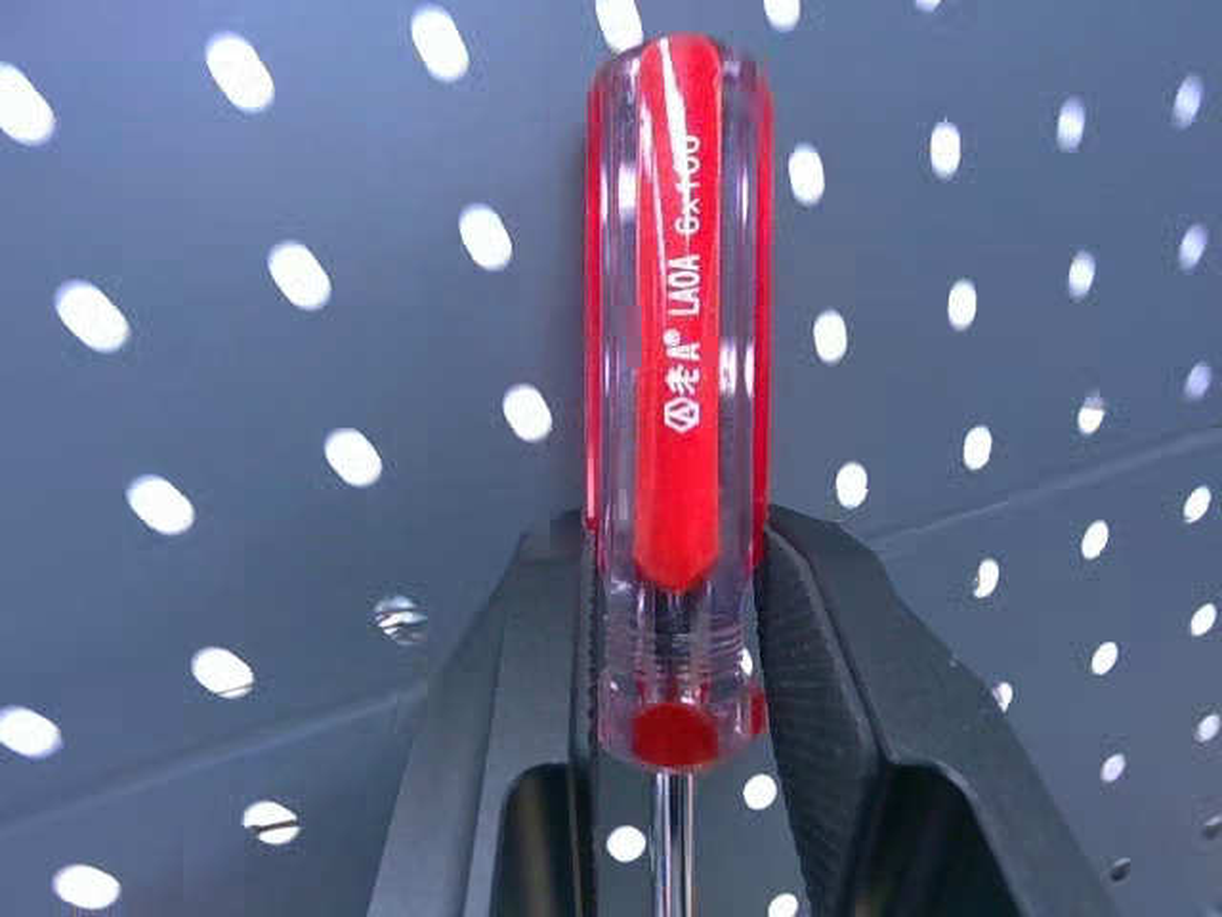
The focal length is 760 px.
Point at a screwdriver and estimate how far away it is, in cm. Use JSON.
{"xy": [680, 106], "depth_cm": 8.3}
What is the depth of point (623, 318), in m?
0.087
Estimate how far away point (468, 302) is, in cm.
10.2
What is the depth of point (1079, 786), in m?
0.147
